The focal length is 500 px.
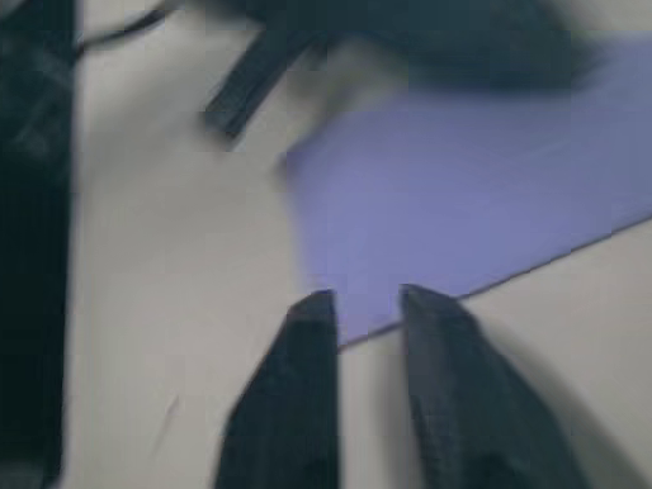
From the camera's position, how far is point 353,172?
0.473ft

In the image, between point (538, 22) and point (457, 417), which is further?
point (538, 22)

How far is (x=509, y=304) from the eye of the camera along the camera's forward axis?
102mm

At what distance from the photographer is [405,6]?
4.58 inches

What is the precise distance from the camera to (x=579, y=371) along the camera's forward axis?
91 mm

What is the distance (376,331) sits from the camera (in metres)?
0.11

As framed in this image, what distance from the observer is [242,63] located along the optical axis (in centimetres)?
13.5

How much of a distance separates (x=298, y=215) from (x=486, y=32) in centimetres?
6.9

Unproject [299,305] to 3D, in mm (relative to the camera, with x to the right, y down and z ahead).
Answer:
(-4, 11, 86)

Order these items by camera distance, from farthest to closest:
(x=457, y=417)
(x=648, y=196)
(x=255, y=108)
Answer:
(x=255, y=108) > (x=648, y=196) > (x=457, y=417)

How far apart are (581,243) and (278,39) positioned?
0.09m

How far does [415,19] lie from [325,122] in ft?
0.17

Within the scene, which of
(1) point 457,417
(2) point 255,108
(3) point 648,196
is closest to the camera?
(1) point 457,417

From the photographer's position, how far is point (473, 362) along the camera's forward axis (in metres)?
0.07

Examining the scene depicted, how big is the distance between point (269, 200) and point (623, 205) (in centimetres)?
9.7

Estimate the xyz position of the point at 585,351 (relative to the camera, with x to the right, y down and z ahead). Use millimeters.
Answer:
(48, 20, 92)

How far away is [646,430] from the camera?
0.08m

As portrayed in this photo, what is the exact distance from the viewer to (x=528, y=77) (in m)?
0.12

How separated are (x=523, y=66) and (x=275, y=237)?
7.9 cm

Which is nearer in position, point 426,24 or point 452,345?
point 452,345

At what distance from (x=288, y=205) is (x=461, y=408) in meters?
0.10

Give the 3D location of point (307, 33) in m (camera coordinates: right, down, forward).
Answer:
(-0.005, -0.057, 0.135)

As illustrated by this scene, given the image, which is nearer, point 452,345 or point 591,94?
point 452,345
